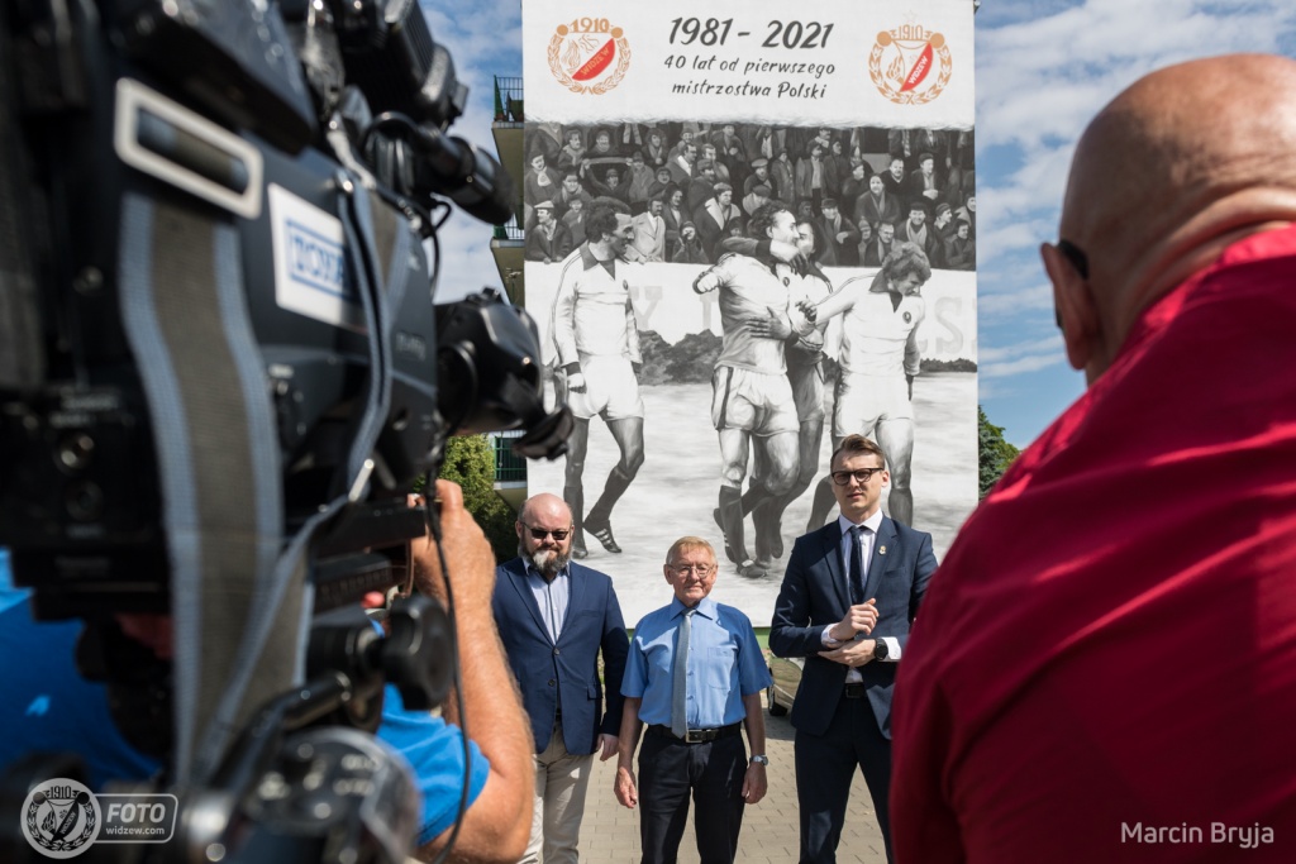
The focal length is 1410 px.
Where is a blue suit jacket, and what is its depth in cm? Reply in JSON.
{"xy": [829, 605], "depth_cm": 426.8}
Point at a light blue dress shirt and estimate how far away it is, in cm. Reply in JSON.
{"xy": [706, 664], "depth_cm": 441.6}
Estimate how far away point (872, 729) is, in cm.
406.1
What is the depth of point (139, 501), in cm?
176.1
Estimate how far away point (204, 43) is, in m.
1.76
